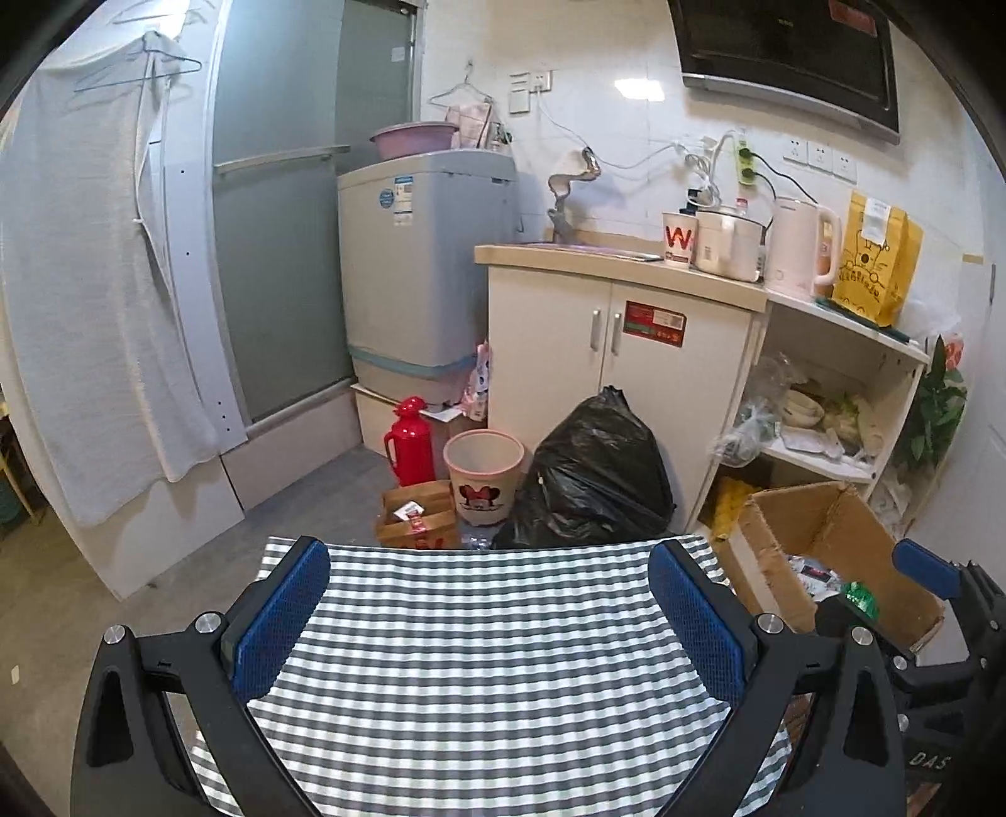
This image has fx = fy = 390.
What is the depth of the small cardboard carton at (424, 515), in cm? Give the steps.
Real span ≈ 18.4 cm
Edges: (378, 519), (455, 514)
Span in the image = √((455 − 378)² + (519 − 514)²) = 77 px
Depth = focal length × real span / span in the image = 390 × 18.4 / 77 = 93.2 cm
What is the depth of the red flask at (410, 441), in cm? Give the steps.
Real span ≈ 14.3 cm
Edges: (385, 445), (431, 438)
Span in the image = √((431 − 385)² + (445 − 438)²) = 47 px
Depth = focal length × real span / span in the image = 390 × 14.3 / 47 = 118.7 cm
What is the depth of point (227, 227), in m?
0.840
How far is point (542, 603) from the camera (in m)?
0.389
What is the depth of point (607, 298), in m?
0.844
